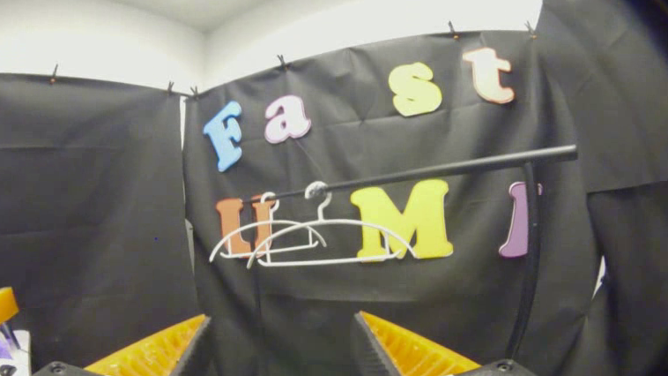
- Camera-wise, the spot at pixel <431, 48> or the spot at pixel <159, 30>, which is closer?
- the spot at pixel <431, 48>
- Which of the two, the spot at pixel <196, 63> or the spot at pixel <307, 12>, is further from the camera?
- the spot at pixel <196, 63>
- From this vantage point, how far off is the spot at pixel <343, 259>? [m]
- 1.01 m
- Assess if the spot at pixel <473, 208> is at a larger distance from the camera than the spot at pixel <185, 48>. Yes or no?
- no
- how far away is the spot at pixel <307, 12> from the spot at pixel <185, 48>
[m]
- 1.14 m
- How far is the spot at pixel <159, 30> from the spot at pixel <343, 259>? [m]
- 2.53 m
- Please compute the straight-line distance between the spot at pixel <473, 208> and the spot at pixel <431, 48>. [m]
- 0.78 m
